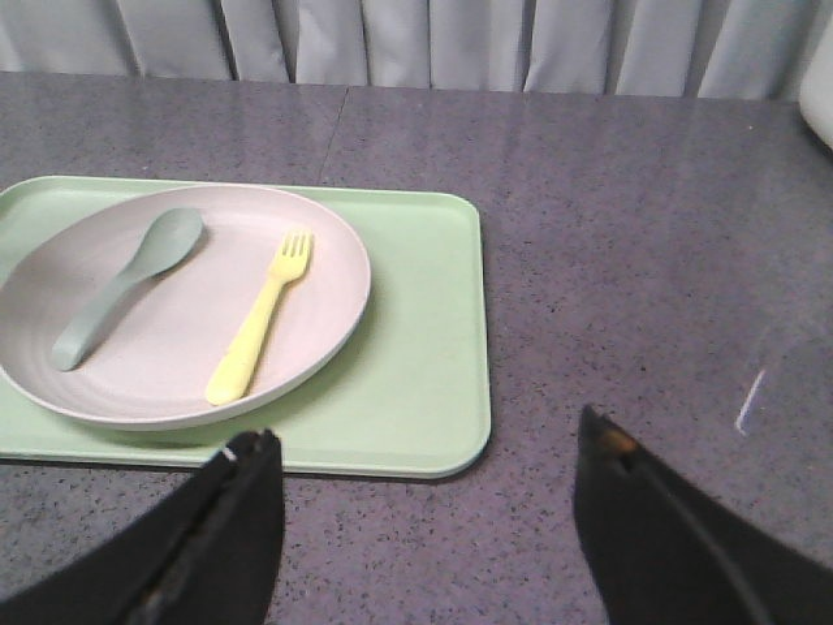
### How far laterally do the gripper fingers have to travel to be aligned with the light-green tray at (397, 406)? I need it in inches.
left 0.5 inches

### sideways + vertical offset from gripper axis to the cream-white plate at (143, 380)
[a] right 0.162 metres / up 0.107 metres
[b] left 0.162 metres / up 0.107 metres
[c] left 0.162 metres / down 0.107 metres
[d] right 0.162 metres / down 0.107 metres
c

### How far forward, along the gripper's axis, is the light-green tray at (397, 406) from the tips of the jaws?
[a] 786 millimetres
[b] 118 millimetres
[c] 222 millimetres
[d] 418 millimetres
c

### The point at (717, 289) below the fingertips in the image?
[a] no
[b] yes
a

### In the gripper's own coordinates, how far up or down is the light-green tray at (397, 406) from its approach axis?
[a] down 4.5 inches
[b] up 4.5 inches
a

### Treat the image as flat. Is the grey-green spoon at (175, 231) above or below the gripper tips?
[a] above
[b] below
a

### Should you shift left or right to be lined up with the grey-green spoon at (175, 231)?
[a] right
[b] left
b

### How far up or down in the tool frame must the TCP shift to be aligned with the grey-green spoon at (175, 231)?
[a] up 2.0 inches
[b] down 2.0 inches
b

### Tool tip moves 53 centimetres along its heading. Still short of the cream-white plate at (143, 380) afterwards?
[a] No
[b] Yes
a

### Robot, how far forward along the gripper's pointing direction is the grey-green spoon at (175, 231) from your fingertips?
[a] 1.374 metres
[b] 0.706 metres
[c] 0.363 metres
c

